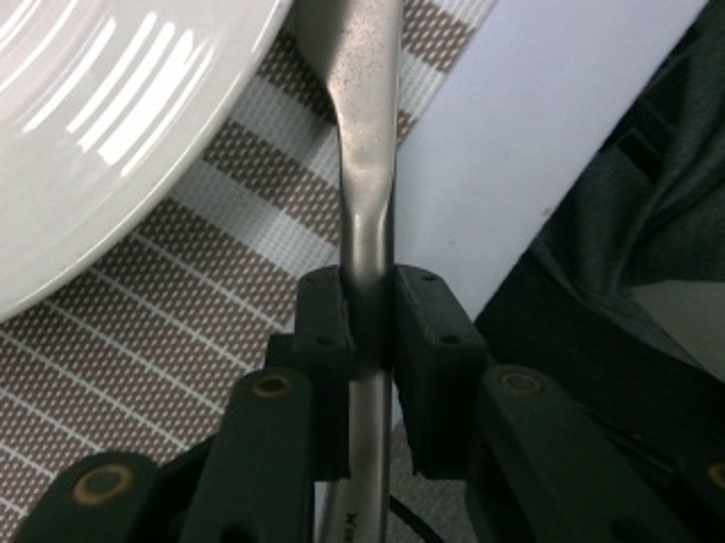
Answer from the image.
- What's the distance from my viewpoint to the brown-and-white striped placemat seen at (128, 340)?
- roughly 112 mm
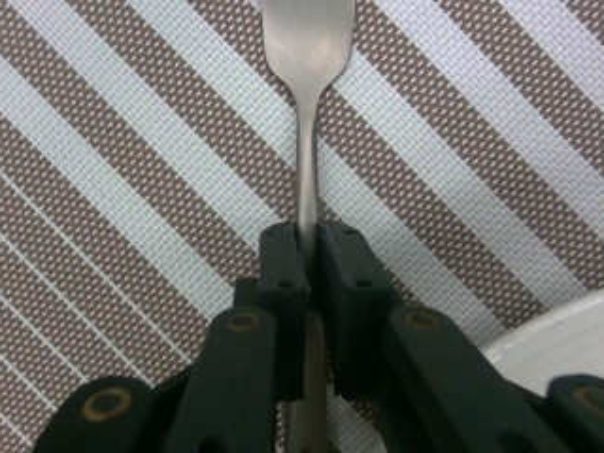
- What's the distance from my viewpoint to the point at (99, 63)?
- roughly 111 mm
